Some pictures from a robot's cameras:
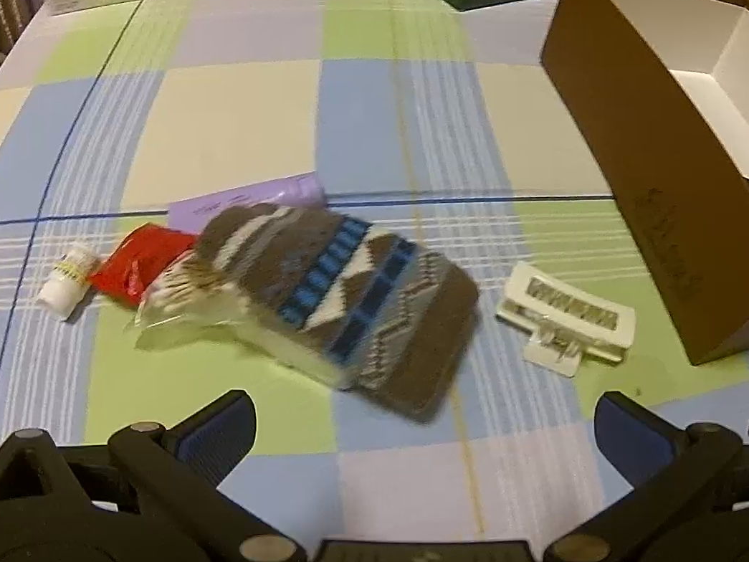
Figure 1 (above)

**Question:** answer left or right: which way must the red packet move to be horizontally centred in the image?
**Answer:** right

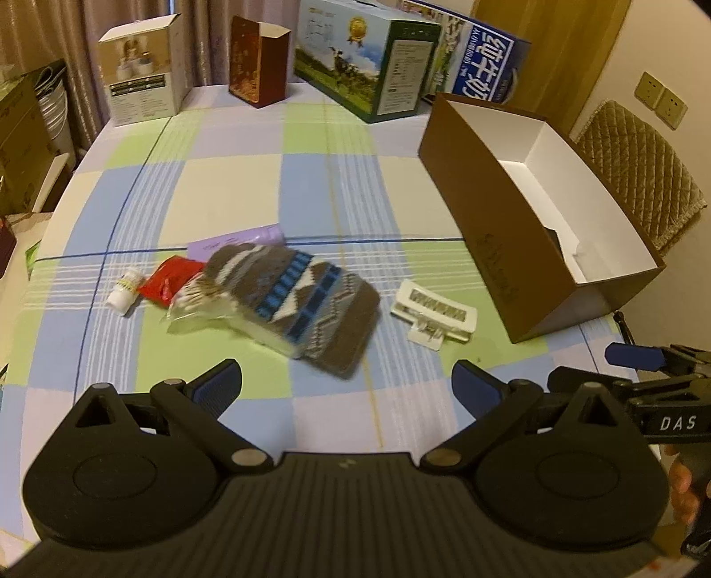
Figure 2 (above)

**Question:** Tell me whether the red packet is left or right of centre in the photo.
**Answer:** left

